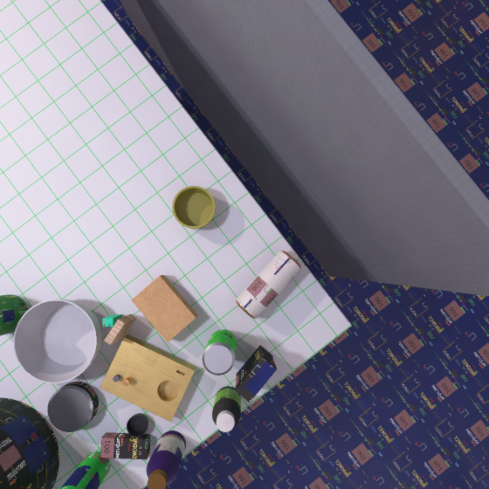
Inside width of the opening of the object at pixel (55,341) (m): 0.144
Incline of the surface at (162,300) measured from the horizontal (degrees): 0
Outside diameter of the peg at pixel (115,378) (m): 0.012
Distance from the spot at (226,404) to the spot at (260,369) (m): 0.088
